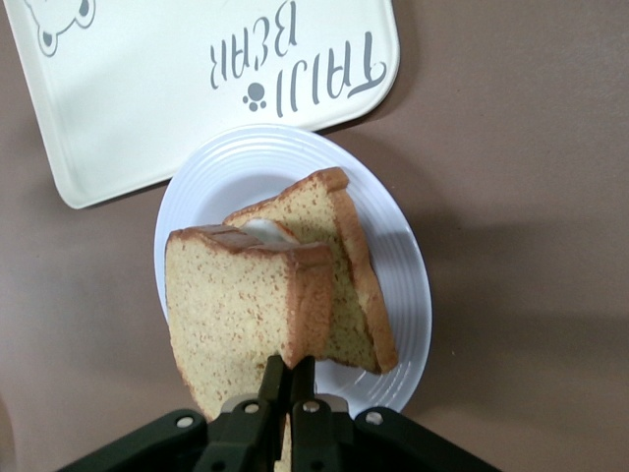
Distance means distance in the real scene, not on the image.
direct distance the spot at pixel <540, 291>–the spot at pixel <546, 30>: 12.9 centimeters
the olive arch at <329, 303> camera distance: Not in the image
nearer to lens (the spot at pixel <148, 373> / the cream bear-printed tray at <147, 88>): The cream bear-printed tray at <147, 88>
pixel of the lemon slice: Not in the image
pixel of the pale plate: <402, 286>
